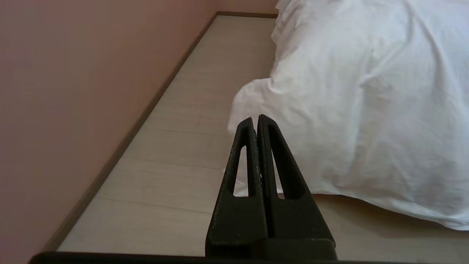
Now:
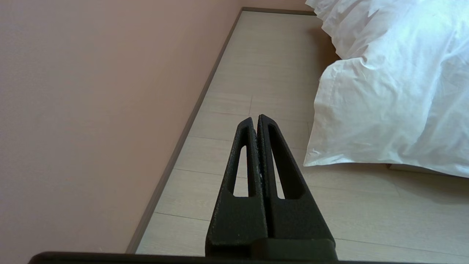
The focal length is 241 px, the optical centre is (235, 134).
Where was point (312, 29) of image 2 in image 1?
hidden
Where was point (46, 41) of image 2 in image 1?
out of view
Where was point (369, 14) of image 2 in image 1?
[296, 26]
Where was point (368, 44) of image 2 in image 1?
[279, 62]
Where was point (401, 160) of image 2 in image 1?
[337, 191]
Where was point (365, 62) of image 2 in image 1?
[272, 84]
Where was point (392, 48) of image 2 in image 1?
[301, 69]
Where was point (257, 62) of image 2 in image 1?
[219, 71]
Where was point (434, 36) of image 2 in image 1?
[348, 55]
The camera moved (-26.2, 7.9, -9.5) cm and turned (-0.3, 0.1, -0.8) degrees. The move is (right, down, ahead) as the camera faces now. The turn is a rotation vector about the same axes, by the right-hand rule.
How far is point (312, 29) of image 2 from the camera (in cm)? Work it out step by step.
In image 1: hidden, so can't triangulate
Depth ≈ 226.6 cm
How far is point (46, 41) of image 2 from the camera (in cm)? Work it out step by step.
In image 1: out of view, so can't triangulate
Depth ≈ 35.3 cm
